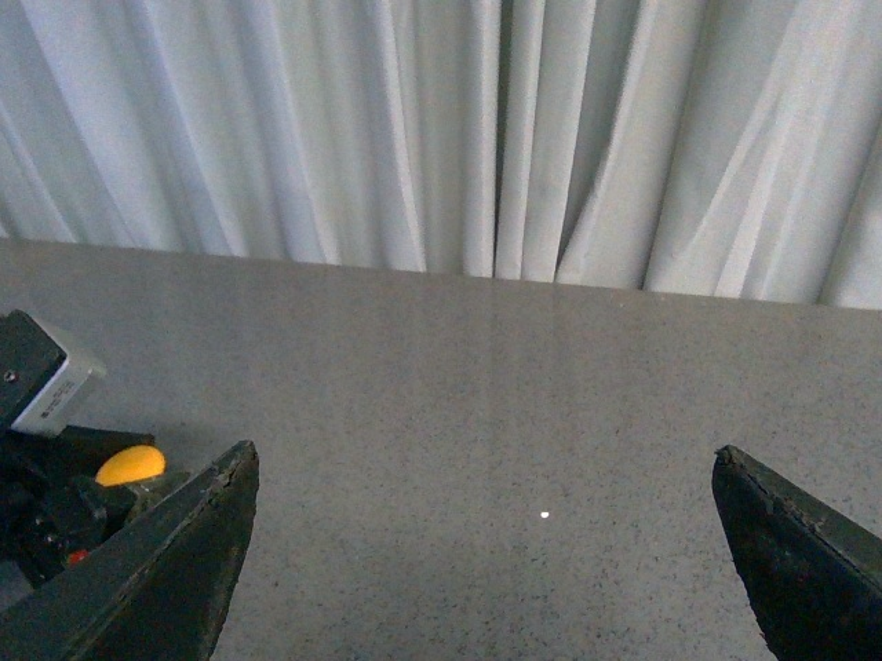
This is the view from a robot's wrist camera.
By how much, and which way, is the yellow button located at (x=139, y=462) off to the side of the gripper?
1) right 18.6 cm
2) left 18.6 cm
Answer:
2) left 18.6 cm
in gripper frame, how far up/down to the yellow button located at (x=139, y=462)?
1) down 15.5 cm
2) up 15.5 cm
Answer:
1) down 15.5 cm
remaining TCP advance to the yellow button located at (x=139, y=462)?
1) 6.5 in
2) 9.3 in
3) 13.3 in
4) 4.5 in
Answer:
1) 6.5 in
